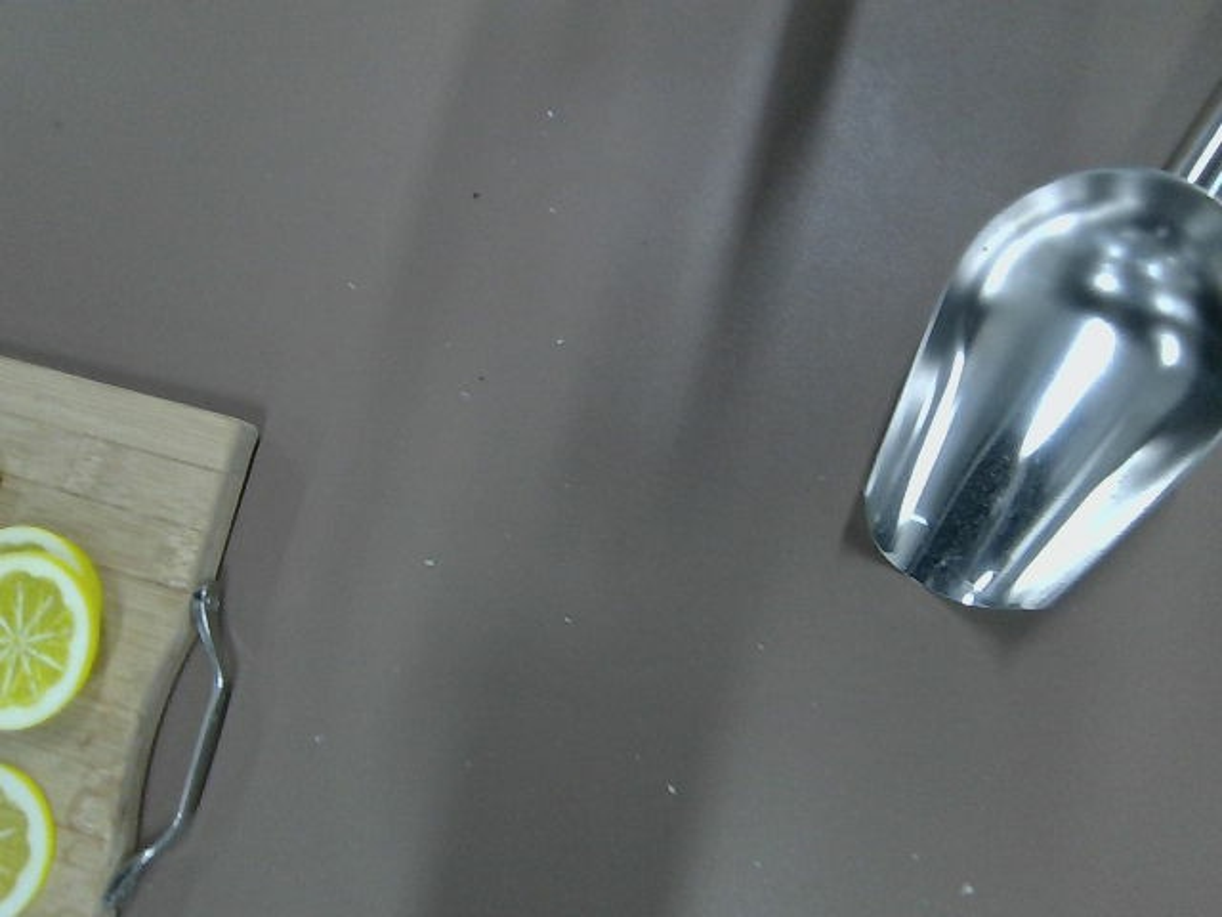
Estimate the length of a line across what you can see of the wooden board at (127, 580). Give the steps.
True size ≈ 16.9 cm
Endpoints: (127, 392), (127, 853)
Size in the image = 853 - 392 = 461 px
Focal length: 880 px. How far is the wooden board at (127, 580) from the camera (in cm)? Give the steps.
Distance = focal length × true size / size in the image = 880 × 16.9 / 461 = 32.3 cm
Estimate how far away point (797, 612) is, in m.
0.316
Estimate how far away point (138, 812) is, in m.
0.324
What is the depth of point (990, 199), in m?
0.330
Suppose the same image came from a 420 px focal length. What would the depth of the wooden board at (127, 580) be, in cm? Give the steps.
Distance = focal length × true size / size in the image = 420 × 16.9 / 461 = 15.4 cm
